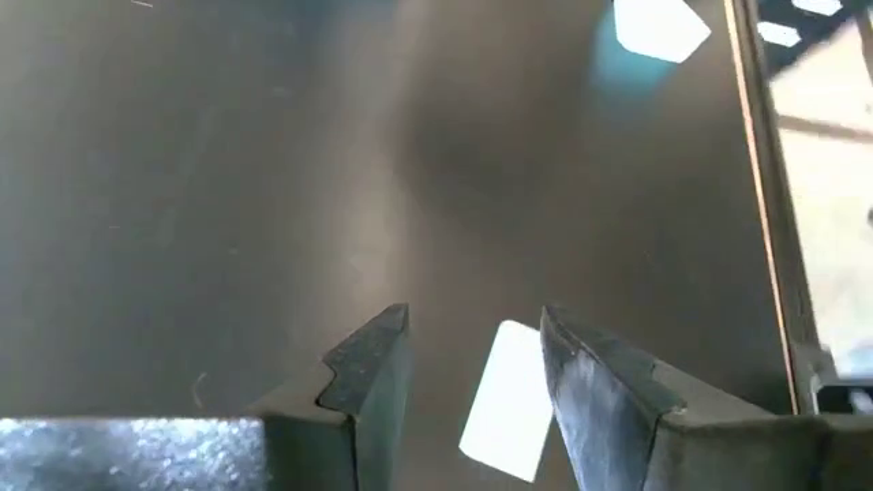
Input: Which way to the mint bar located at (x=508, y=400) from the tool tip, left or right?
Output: Easy: right.
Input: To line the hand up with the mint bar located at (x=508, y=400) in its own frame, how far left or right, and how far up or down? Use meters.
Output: Move the gripper 0.021 m right and 0.079 m down.
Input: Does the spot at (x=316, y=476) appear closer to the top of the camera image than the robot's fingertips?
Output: No.
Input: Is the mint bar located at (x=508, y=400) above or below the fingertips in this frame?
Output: The mint bar located at (x=508, y=400) appears below the fingertips in the frame.
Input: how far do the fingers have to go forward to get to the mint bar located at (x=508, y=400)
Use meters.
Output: Approximately 0.071 m.
